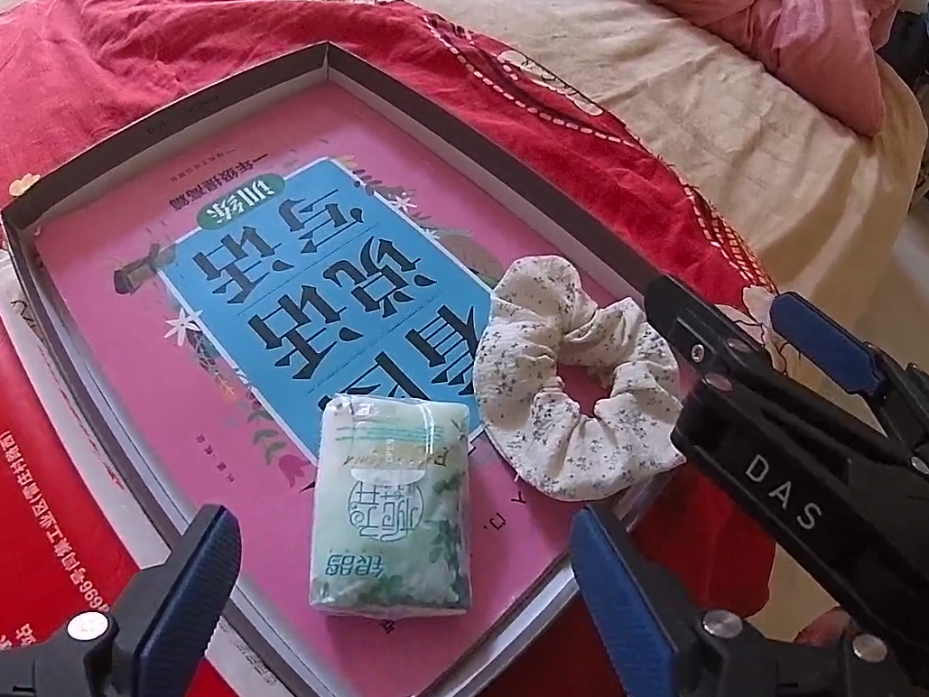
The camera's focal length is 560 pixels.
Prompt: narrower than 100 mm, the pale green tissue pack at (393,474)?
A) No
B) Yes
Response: B

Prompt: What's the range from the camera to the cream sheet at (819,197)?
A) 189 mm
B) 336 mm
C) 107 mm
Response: B

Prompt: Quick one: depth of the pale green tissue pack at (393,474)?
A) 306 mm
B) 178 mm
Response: B

